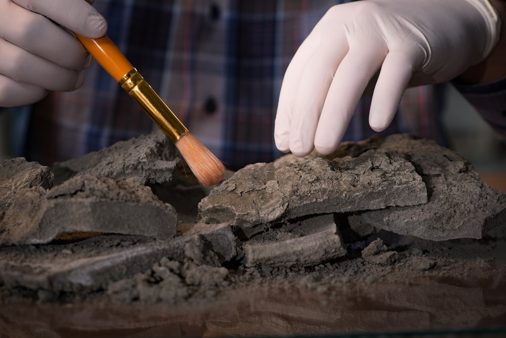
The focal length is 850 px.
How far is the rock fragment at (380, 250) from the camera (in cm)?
47.1
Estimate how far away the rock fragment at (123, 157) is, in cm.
49.7
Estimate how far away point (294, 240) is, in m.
0.448
